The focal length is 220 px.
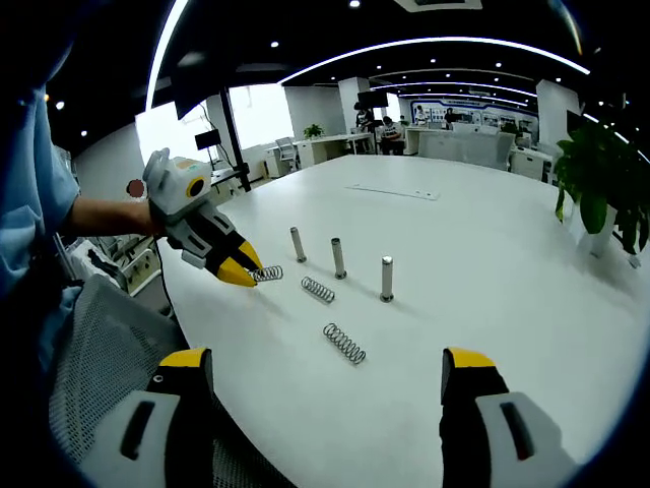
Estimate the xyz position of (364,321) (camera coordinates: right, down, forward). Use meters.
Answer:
(0.039, 0.078, 0.228)

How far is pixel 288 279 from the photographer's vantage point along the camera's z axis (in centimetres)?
31.4

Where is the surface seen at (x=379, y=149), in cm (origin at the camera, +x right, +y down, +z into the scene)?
(98.5, -198.5, 376.1)

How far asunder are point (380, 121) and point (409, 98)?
3.508 meters

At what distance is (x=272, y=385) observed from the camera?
17.4 cm

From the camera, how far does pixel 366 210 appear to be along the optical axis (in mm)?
477

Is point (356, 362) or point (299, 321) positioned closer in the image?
point (356, 362)

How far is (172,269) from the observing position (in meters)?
0.399

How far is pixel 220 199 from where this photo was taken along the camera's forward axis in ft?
8.539

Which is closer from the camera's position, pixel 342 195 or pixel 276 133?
pixel 342 195

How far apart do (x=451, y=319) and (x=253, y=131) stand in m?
5.125

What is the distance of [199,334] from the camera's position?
236 millimetres

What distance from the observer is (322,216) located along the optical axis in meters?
0.490

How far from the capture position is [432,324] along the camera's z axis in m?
0.204

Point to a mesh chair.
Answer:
(92, 386)

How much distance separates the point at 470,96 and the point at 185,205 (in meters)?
7.528

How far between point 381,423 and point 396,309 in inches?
5.19

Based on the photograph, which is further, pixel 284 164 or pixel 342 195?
pixel 284 164
